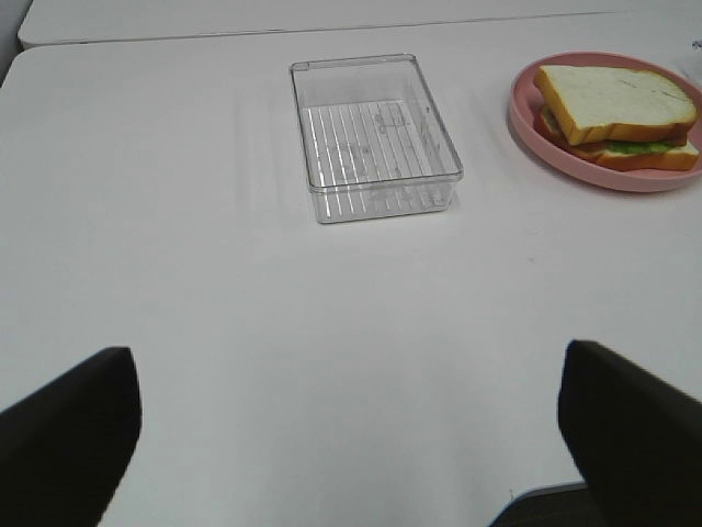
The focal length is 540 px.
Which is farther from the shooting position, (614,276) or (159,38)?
(159,38)

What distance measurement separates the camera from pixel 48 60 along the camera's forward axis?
63.9 centimetres

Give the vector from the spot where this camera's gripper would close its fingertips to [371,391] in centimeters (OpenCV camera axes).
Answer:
(1.6, 7.4, 25.7)

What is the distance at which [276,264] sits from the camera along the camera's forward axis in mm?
451

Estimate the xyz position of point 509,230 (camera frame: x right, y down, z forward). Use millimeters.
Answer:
(142, -8, 481)

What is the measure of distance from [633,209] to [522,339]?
190 millimetres

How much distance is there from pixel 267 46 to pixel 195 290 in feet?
1.202

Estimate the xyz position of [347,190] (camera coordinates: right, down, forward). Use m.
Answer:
(-0.001, -0.041, 0.450)

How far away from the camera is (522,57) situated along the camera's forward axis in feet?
2.176

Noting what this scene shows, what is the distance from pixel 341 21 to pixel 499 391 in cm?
52.7

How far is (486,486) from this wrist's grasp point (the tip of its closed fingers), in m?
0.264

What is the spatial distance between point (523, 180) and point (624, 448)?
0.452m

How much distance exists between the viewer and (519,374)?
0.388 m

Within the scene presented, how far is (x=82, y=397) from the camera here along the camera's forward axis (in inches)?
3.80

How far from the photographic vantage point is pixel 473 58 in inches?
26.04

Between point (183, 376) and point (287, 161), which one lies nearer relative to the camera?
point (183, 376)

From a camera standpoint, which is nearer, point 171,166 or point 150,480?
point 150,480

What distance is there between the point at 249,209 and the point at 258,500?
248 millimetres

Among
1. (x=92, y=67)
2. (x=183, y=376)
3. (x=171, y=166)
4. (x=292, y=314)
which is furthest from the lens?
(x=92, y=67)

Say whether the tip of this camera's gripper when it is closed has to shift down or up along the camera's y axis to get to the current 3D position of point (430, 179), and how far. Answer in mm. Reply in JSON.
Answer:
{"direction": "up", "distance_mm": 82}

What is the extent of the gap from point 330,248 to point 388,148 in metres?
0.144

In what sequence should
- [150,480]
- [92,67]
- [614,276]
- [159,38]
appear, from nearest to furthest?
[150,480], [614,276], [92,67], [159,38]

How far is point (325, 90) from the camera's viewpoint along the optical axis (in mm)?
583

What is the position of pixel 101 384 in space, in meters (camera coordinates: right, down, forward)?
(-0.047, 0.027, 0.103)

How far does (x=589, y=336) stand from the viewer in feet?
1.347

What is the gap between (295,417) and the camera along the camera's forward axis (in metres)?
0.365

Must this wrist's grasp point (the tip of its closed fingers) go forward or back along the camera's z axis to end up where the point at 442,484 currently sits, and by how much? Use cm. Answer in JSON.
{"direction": "forward", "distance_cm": 21.8}
